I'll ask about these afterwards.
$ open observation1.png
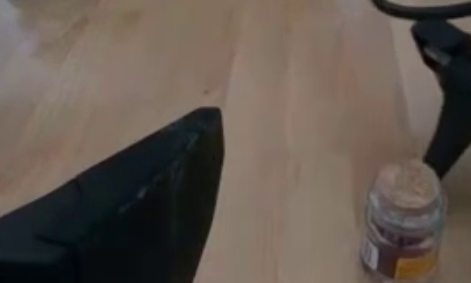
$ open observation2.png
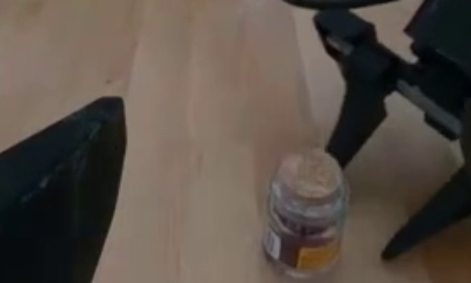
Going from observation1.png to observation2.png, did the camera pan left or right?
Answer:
right
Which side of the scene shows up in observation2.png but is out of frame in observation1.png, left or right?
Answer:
right
